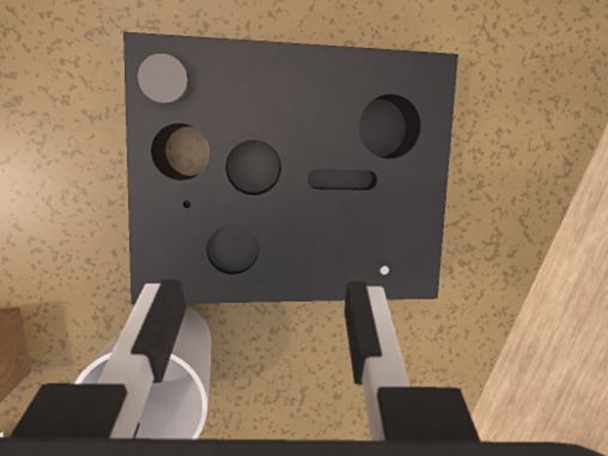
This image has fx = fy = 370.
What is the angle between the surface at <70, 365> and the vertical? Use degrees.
90
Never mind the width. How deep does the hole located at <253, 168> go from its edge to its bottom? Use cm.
1.7
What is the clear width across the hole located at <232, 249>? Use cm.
3.5
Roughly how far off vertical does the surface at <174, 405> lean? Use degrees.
5
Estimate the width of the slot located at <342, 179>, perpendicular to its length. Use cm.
1.4
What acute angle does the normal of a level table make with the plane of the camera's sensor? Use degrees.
75
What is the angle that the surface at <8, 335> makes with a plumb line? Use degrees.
0
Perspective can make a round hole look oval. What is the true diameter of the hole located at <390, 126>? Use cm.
4.3
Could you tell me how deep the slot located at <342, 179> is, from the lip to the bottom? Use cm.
1.2
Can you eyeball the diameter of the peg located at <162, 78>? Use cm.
2.9
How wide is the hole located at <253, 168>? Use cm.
3.6
